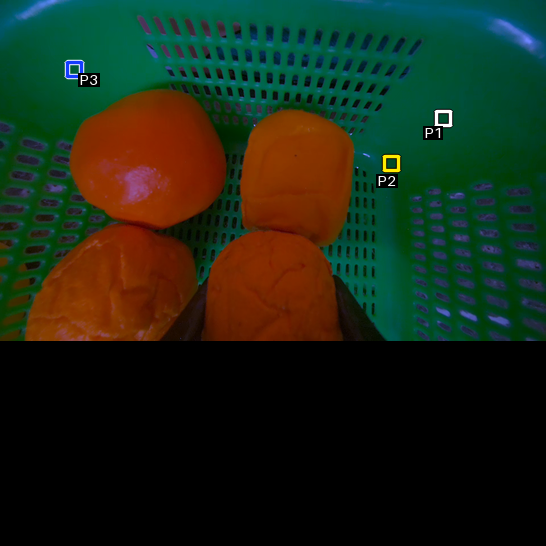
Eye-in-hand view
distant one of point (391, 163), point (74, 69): point (391, 163)
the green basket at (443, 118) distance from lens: 0.100 m
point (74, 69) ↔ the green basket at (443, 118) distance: 0.189 m
